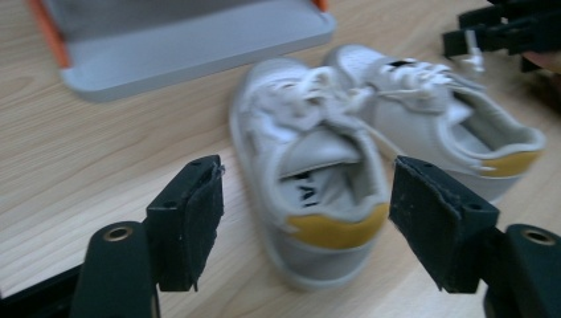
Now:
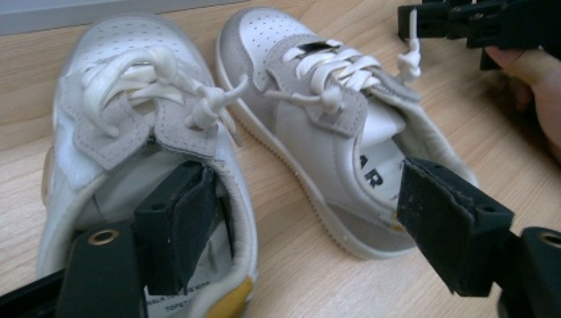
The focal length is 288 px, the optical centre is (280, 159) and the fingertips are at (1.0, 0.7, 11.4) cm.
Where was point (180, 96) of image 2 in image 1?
[334, 96]
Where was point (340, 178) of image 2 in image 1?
[435, 144]
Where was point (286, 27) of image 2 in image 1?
[371, 54]
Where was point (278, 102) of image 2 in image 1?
[377, 103]
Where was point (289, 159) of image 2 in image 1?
[386, 143]
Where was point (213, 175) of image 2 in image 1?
[354, 144]
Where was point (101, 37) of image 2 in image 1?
[264, 70]
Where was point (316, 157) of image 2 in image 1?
[413, 133]
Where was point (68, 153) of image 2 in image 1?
[271, 128]
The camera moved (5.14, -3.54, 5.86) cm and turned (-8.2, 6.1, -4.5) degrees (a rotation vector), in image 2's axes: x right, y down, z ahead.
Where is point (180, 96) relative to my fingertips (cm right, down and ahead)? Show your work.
In image 1: (334, 96)
Lens distortion: small
Corrected for the turn = (334, 96) rotated by (8.2, -6.1, 4.5) degrees = (311, 56)
Shift in x = 311 − 180 = 131 px
Pixels from centre = 311 − 280 = 31 px
Depth = (focal length × move right − pixels from centre × move ahead) ÷ shift = (288 × 5.14 − 31 × 5.86) ÷ 131 = (1480.32 − 181.66) ÷ 131 = 1298.66 ÷ 131 = 9.9 cm
Right of the camera = (x − centre x) × depth ÷ focal length = (180 − 280) × 9.9 ÷ 288 = -3.4 cm
Down from the camera = (y − centre y) × depth ÷ focal length = (96 − 159) × 9.9 ÷ 288 = -2.2 cm
Offset = (right, down, depth) − fingertips = (-3.4, -2.2, 9.9) − (1.0, 0.7, 11.4) = (-4.4, -2.9, -1.5) cm
Between the fingers? no
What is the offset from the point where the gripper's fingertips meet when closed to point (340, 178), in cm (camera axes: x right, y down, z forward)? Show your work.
In image 1: (435, 144)
Lens distortion: small
Corrected for the turn = (435, 144) rotated by (8.2, -6.1, 4.5) degrees = (402, 115)
Shift in y = 115 − 178 = -63 px
Pixels from centre = 115 − 159 = -44 px
Depth = (focal length × move down − pixels from centre × move ahead) ÷ shift = (288 × (-3.54) − (-44) × 5.86) ÷ (-63) = (-1019.52 − (-257.84)) ÷ (-63) = -761.68 ÷ (-63) = 12.1 cm
Right of the camera = (x − centre x) × depth ÷ focal length = (340 − 280) × 12.1 ÷ 288 = 2.5 cm
Down from the camera = (y − centre y) × depth ÷ focal length = (178 − 159) × 12.1 ÷ 288 = 0.8 cm
Offset = (right, down, depth) − fingertips = (2.5, 0.8, 12.1) − (1.0, 0.7, 11.4) = (1.5, 0.1, 0.7) cm
Between the fingers? maybe
